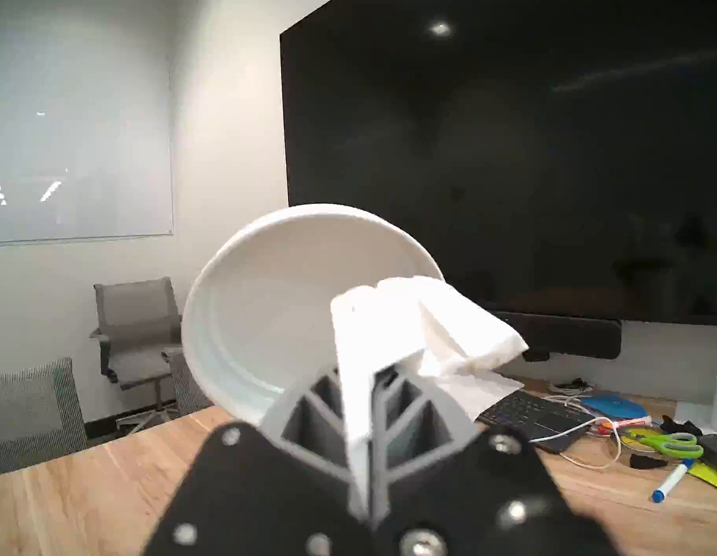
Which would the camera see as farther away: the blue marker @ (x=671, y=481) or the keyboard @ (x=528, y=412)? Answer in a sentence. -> Checking the blue marker @ (x=671, y=481) against the keyboard @ (x=528, y=412), the farther from the camera turns out to be the keyboard.
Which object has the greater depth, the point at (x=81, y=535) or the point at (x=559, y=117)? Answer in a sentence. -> Looking at the point at (x=81, y=535) and the point at (x=559, y=117), the one further back is the point at (x=559, y=117).
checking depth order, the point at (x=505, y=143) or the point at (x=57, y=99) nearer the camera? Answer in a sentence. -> Weighing the point at (x=505, y=143) against the point at (x=57, y=99) for camera distance, the nearer is the point at (x=505, y=143).
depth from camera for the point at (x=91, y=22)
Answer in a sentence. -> The point at (x=91, y=22) appears at a camera distance of 78.5in.
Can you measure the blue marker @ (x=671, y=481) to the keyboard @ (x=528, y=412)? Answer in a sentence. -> The blue marker @ (x=671, y=481) and the keyboard @ (x=528, y=412) are 11.7in apart.
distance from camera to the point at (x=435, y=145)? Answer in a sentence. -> The distance from the camera to the point at (x=435, y=145) is 36.2in.
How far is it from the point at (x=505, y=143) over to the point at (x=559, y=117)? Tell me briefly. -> Straight-line distance, the point at (x=505, y=143) to the point at (x=559, y=117): 4.8in.
